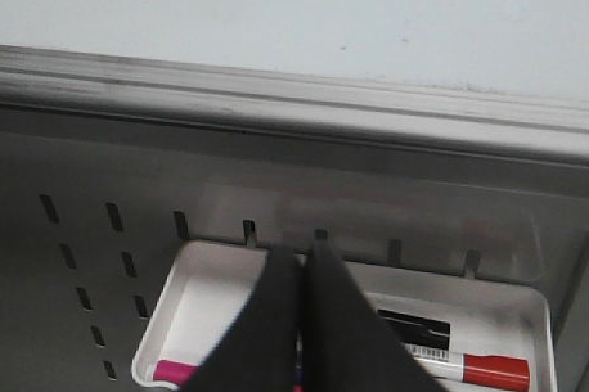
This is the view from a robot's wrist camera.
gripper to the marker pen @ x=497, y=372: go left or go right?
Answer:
Right.
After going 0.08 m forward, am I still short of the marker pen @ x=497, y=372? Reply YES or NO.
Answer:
YES.
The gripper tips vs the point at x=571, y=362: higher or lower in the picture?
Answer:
Higher.
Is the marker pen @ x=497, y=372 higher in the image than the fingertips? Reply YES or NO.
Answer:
NO.
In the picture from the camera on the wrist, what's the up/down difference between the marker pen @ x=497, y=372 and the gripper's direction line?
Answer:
0.158 m down.
